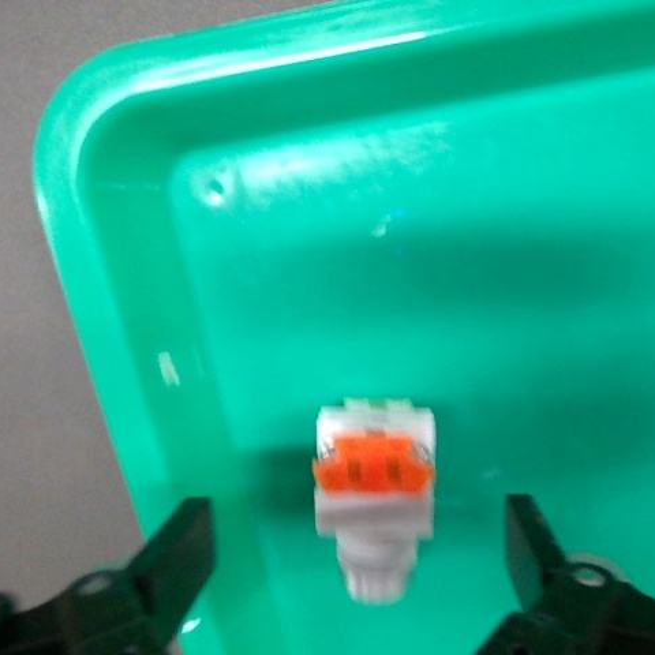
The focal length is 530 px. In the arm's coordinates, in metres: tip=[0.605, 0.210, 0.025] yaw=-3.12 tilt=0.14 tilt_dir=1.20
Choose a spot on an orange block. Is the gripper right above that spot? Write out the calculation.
Orange block: at (375, 486)
Going straight down, the gripper lands at: (361, 533)
Offset right in the image ≈ 0.005 m
Offset up in the image ≈ 0.016 m
Image right, in the arm's axes = (cos(yaw), sin(yaw)) = (cos(-3.12), sin(-3.12)) = (-1.000, -0.022)
Image up, in the arm's axes = (-sin(yaw), cos(yaw)) = (0.022, -1.000)
Move = offset right × image right + offset up × image up = 0.005 × (-1.000, -0.022) + 0.016 × (0.022, -1.000) = (-0.005, -0.016) m
Target = tip + move = (0.605, 0.210) + (-0.005, -0.016) = (0.600, 0.194) m
Length of the move = √((-0.005)² + (-0.016)²) = 0.017 m
Lined up (within 0.02 m)? 0.017 < 0.02, so yes
